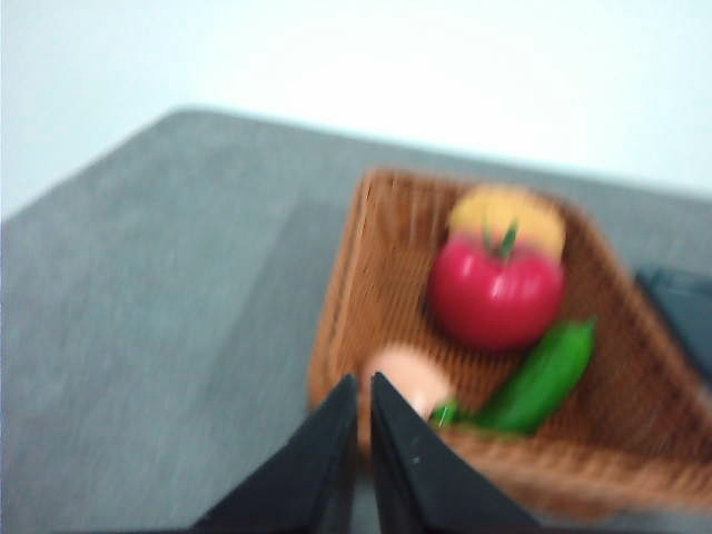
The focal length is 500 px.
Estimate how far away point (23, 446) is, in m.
0.240
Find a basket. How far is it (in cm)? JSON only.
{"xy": [378, 279], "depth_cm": 38.6}
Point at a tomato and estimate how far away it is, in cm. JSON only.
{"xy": [495, 292], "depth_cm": 32.4}
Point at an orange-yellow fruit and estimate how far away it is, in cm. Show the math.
Location: (506, 215)
Edges: (455, 205), (566, 231)
Size in pixels = sqrt((566 - 455)^2 + (231 - 205)^2) = 114 px
Real size: about 9.4 cm
Depth = focal length * real size / size in pixels = 500 * 9.4 / 114 = 41.2 cm
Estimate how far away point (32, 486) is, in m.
0.225
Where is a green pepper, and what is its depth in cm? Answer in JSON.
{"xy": [542, 375], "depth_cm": 29.1}
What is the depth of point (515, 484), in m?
0.235
